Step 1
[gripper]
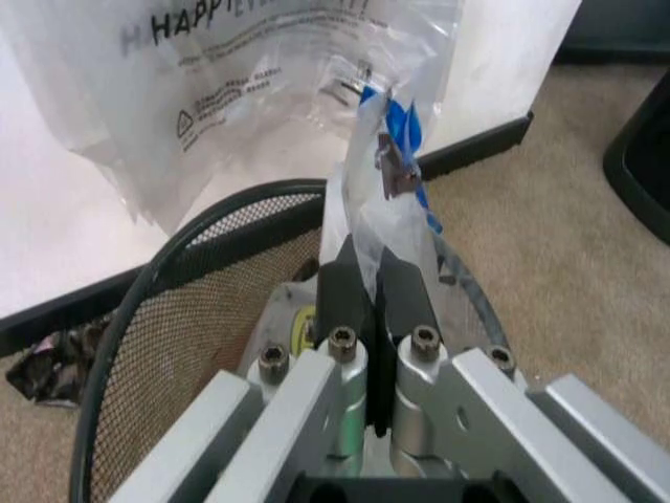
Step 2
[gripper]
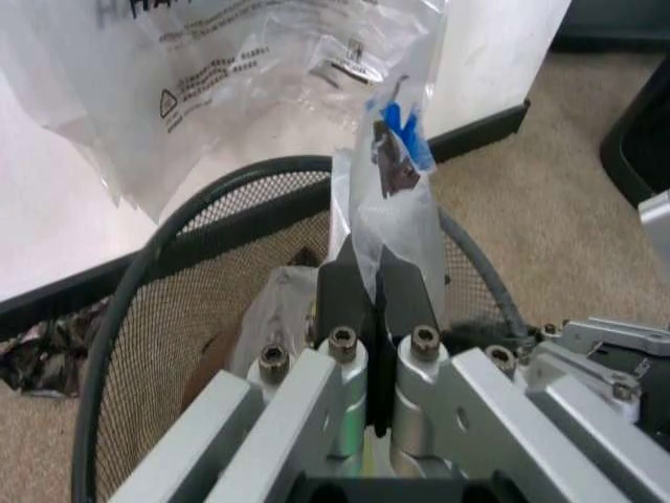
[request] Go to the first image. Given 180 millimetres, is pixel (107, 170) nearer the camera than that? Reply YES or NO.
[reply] NO
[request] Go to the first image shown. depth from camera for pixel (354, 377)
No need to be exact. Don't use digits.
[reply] Eighty-six millimetres
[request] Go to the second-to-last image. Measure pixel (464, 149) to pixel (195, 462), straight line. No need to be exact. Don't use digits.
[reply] Six hundred twenty-nine millimetres
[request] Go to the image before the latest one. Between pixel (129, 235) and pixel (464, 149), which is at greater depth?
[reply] Pixel (464, 149)
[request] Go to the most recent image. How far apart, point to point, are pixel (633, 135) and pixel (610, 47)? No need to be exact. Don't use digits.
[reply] Three hundred twelve millimetres
